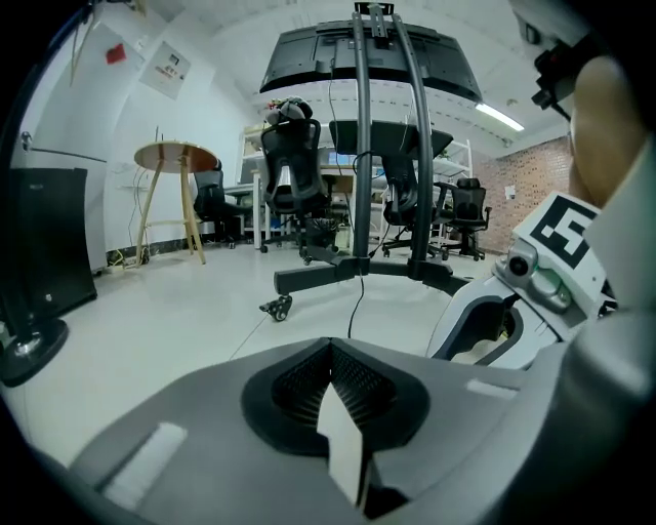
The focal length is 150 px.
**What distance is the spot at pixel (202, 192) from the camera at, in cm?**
128.1

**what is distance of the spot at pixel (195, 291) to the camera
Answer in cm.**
45.8

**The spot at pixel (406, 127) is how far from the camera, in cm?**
40.6

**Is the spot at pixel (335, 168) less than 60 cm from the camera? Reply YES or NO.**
NO.

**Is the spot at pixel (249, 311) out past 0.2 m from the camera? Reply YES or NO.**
YES.

